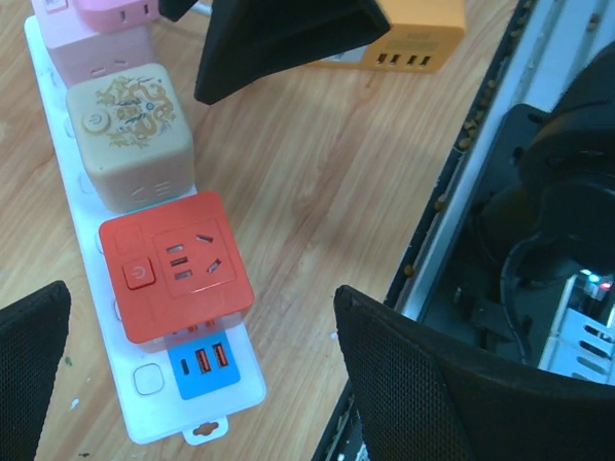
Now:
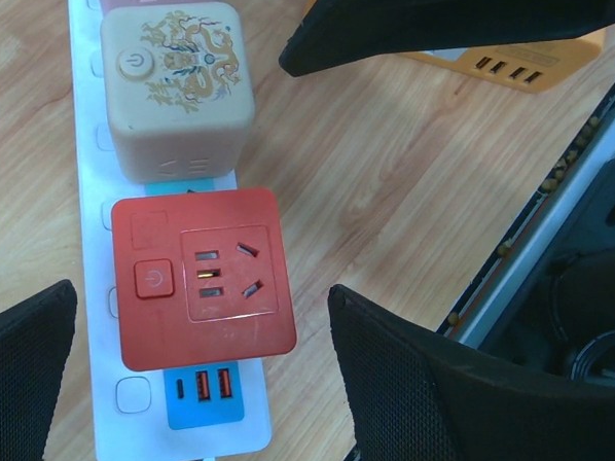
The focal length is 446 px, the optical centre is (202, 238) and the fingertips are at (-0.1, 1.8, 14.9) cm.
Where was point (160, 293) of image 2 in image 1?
[145, 282]
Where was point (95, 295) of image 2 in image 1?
[103, 308]
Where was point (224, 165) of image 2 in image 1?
[183, 183]
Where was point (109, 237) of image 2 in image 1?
[103, 257]
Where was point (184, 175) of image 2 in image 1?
[154, 198]
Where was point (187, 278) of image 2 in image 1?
[163, 267]
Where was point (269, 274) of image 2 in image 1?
[225, 252]
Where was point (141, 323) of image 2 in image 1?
[135, 308]
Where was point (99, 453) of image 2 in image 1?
[130, 431]
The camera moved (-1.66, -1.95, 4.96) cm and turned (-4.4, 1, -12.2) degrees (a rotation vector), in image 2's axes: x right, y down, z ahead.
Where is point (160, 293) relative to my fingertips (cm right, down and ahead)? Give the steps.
In image 1: (145, 282)
Lens distortion: small
Without the rotation = (145, 282) rotated by (4.4, -1, 12.2) degrees = (133, 234)
Parallax in y = 234 − 293 = -59 px
Pixels from centre = 234 − 238 = -4 px
Depth = (focal length × move down − pixels from centre × move ahead) / parallax = (446 × (-1.95) − (-4) × 4.96) / (-59) = (-869.7 − (-19.84)) / (-59) = -849.86 / (-59) = 14.4 cm
Right of the camera = (x − centre x) × depth / focal length = (160 − 202) × 14.4 / 446 = -1.4 cm
Down from the camera = (y − centre y) × depth / focal length = (293 − 238) × 14.4 / 446 = 1.8 cm
From the fingertips = (right, down, depth) − fingertips = (-1.4, 1.8, 14.4) − (-0.1, 1.8, 14.9) = (-1.3, 0.0, -0.5) cm
Between the fingers? yes
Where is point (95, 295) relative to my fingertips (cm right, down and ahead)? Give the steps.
In image 1: (103, 308)
Lens distortion: small
Without the rotation = (103, 308) rotated by (4.4, -1, 12.2) degrees = (87, 251)
Parallax in y = 251 − 295 = -44 px
Pixels from centre = 251 − 238 = 13 px
Depth = (focal length × move down − pixels from centre × move ahead) / parallax = (446 × (-1.95) − 13 × 4.96) / (-44) = (-869.7 − 64.48) / (-44) = -934.18 / (-44) = 21.2 cm
Right of the camera = (x − centre x) × depth / focal length = (95 − 202) × 21.2 / 446 = -5.1 cm
Down from the camera = (y − centre y) × depth / focal length = (295 − 238) × 21.2 / 446 = 2.7 cm
From the fingertips = (right, down, depth) − fingertips = (-5.1, 2.7, 21.2) − (-0.1, 1.8, 14.9) = (-5.0, 0.9, 6.3) cm
Between the fingers? no
